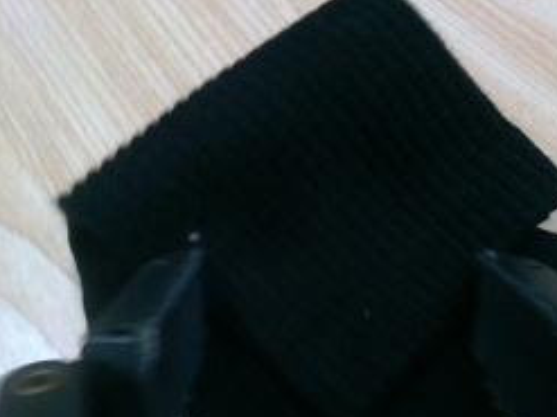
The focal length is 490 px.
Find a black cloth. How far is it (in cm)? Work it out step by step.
Location: (341, 170)
Edge pixels: (187, 414), (498, 116)
Size in pixels = √((498 − 187)² + (414 − 116)²) = 431 px
Real size ≈ 8.1 cm
Distance = focal length × real size / size in pixels = 490 × 8.1 / 431 = 9.2 cm
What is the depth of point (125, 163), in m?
0.094
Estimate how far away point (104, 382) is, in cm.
6.3
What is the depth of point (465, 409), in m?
0.089
